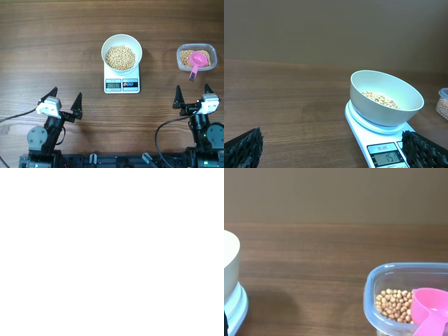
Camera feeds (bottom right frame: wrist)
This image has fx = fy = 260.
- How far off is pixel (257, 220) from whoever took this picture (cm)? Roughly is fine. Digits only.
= 66
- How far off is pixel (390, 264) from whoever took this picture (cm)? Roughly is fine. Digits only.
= 34
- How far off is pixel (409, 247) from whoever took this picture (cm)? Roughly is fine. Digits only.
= 52
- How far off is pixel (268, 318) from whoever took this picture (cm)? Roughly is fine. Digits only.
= 37
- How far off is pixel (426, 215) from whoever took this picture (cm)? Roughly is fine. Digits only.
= 60
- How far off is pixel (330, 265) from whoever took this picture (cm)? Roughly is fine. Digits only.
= 48
